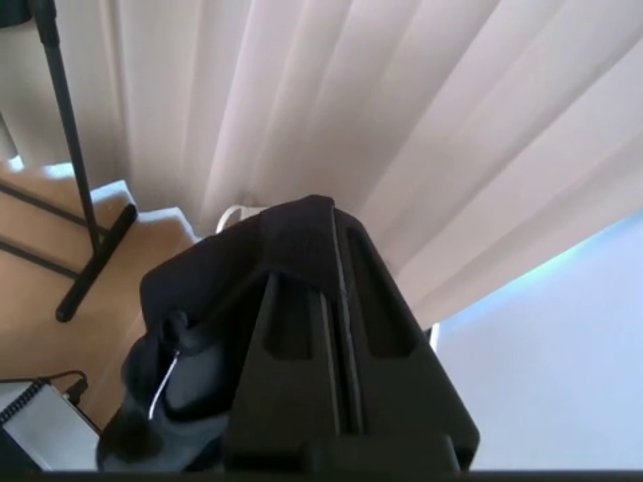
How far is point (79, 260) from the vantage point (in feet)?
4.072

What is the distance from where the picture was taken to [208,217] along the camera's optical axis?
127.2cm

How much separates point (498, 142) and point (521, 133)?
0.040 metres

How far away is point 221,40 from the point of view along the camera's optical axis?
80.3cm

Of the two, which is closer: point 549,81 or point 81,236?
point 549,81

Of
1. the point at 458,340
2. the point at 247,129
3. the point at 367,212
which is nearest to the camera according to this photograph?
the point at 247,129

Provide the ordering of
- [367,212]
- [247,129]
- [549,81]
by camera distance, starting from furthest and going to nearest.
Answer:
[367,212]
[247,129]
[549,81]

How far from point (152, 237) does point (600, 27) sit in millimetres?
1206

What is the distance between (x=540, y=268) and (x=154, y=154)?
992mm

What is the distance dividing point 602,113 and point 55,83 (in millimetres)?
876

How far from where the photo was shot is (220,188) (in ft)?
3.781

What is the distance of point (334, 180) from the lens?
104.7cm

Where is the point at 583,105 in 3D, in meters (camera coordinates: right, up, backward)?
(0.401, 0.209, -0.700)

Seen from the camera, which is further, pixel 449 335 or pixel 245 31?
pixel 449 335

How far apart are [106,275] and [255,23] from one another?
86.9 cm

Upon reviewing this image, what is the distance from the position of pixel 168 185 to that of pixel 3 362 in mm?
636

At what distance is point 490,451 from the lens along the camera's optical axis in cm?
93.4

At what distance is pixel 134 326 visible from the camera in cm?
119.6

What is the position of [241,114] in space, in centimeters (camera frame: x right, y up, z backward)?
(-16.9, 26.8, -92.0)

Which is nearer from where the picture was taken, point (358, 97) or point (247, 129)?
point (358, 97)

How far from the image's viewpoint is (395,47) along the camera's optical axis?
721 mm

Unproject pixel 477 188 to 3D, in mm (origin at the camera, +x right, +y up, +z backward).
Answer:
(311, 106, -902)

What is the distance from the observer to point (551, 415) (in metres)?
0.822
